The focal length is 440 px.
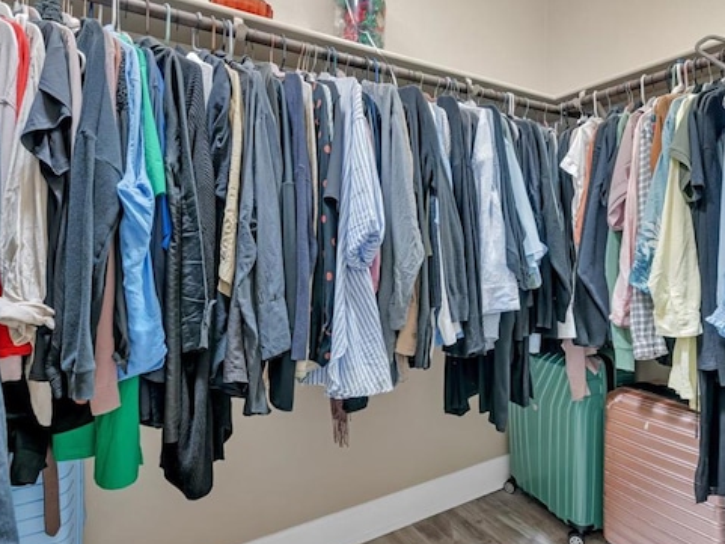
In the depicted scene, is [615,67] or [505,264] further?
[615,67]

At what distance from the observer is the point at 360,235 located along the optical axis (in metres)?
1.04

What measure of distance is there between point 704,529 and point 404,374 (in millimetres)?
1171

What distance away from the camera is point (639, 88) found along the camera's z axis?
1.58m

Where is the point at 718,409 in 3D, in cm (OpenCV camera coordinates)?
(99, 38, 119)

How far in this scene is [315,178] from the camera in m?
1.11

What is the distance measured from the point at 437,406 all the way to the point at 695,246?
4.24 feet

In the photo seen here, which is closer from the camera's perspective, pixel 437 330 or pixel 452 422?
pixel 437 330

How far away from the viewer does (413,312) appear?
1.16 metres

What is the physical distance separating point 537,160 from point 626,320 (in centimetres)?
58

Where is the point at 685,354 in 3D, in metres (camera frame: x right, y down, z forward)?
(0.90, 0.23, 1.19)

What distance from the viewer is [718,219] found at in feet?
3.65

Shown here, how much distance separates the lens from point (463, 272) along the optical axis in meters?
1.21

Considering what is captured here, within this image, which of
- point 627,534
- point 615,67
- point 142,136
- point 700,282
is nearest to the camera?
point 142,136

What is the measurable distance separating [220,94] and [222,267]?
40 centimetres

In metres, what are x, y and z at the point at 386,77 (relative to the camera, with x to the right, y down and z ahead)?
(0.09, -0.68, 1.53)

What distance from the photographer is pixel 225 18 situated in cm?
124

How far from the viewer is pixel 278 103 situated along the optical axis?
3.60 ft

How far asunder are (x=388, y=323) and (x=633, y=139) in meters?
0.96

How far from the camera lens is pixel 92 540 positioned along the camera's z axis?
1460 mm

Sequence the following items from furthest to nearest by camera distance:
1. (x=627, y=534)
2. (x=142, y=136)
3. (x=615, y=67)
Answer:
(x=615, y=67) > (x=627, y=534) > (x=142, y=136)

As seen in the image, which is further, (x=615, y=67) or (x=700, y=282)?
(x=615, y=67)

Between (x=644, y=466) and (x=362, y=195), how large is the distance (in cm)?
148
